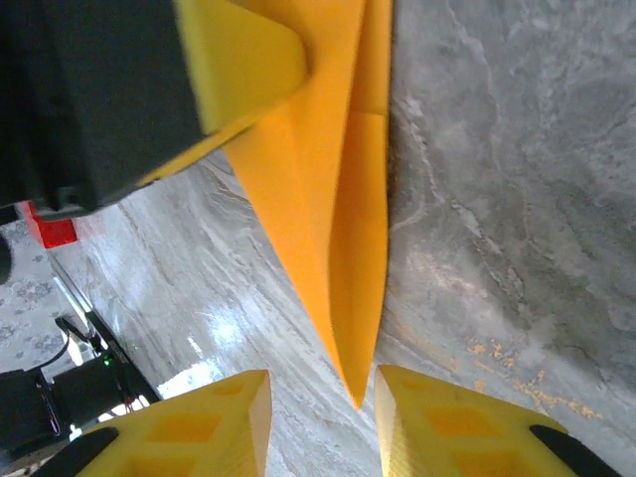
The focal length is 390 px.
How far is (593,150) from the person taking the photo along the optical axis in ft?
0.25

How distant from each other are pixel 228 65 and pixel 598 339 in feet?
0.36

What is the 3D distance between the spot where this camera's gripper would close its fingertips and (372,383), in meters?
0.06

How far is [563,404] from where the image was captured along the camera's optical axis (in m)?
0.10

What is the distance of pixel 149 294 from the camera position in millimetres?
308

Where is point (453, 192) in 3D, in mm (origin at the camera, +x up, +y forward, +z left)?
(12, 101, -35)

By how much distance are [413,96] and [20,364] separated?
0.82 m

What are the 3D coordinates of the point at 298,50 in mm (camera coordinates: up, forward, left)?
(56, 114, 6)

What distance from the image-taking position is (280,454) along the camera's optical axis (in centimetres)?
21.9

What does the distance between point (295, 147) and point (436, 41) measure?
0.181ft

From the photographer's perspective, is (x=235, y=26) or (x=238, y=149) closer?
(x=235, y=26)

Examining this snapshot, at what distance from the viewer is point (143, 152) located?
0.10 m

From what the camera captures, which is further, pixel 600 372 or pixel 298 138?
pixel 298 138

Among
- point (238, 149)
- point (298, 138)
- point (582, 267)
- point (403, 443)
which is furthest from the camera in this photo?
point (238, 149)

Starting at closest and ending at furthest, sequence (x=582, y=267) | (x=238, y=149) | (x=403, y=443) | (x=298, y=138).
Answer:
(x=403, y=443)
(x=582, y=267)
(x=298, y=138)
(x=238, y=149)

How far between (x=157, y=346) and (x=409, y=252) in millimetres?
289

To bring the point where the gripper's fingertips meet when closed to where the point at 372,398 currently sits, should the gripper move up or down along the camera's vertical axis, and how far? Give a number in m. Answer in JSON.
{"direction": "down", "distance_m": 0.026}

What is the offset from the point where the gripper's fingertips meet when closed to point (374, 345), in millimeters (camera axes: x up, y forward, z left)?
(-1, 39, -18)

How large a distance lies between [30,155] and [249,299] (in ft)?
0.37

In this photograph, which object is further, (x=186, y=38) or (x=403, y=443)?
(x=186, y=38)

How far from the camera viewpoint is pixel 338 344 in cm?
13.2

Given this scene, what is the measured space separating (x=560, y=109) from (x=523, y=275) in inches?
1.53

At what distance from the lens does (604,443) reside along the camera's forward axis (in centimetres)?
9.2

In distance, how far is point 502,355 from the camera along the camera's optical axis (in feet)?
0.34

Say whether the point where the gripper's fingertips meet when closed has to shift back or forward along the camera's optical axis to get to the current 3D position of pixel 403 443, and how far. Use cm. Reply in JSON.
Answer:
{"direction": "back", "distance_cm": 3.0}

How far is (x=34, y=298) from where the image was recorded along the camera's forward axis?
0.64 meters

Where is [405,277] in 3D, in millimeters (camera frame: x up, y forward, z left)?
(-12, 120, -27)
